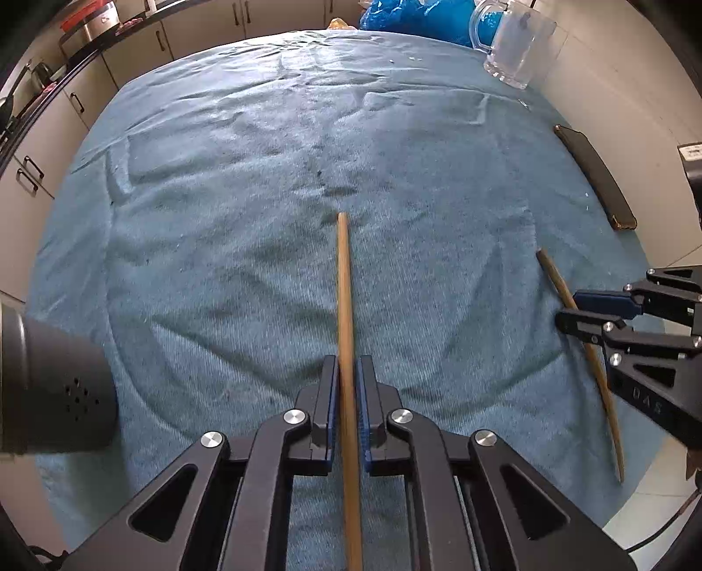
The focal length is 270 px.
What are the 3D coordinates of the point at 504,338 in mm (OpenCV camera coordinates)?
(92, 26, 139)

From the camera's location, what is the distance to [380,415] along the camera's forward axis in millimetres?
83

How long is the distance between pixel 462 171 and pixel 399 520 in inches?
9.14

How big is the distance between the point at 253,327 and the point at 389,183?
12.2 cm

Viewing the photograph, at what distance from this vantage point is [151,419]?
4.26 inches

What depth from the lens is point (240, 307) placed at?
13.3cm

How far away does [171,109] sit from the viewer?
18.7 cm

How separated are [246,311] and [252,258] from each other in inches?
1.19

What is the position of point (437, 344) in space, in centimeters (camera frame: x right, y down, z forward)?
(4.6, 2.6, 13.5)

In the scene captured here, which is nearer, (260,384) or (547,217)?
(260,384)

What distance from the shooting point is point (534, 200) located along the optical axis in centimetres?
17.8

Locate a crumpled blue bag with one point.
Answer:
(417, 19)

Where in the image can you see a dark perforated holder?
(52, 390)

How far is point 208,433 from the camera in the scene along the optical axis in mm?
67

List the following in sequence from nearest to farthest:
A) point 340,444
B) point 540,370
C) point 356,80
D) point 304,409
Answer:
point 304,409
point 340,444
point 540,370
point 356,80

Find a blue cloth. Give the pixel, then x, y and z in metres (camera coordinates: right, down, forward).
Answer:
(219, 219), at (-0.080, -0.046, 0.148)

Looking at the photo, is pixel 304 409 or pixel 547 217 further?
pixel 547 217

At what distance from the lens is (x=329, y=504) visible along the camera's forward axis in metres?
0.105

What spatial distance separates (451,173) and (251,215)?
14.3 centimetres

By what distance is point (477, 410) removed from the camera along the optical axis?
0.125 meters
